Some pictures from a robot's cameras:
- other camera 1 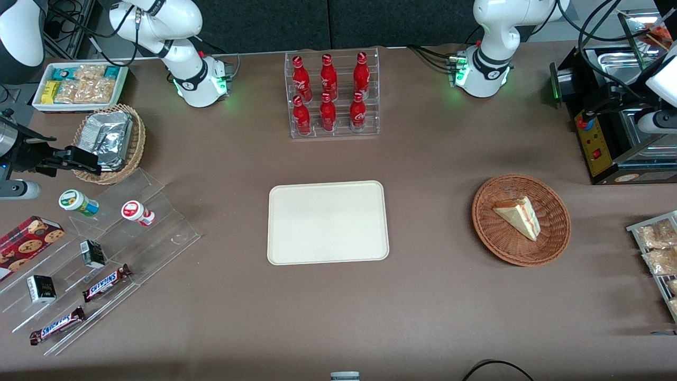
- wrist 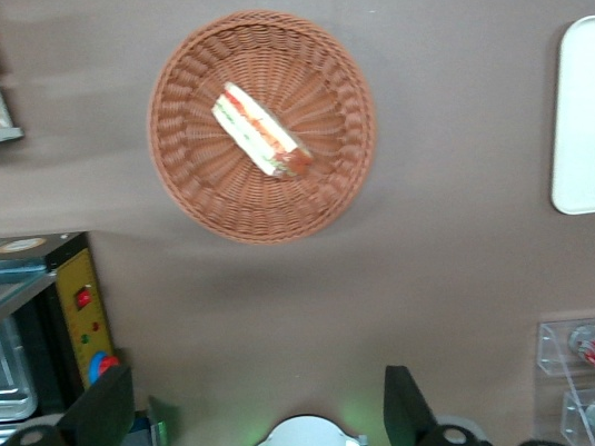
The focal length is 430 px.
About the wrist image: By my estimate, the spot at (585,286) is 67.3cm from the camera.
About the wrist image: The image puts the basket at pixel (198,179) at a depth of 61.3cm.
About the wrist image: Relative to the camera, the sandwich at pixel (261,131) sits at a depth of 51.3cm.
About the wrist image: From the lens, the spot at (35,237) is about 62.9cm away.
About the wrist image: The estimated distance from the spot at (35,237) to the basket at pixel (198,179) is 26.1cm.
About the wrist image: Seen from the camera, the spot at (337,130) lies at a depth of 59.6cm.
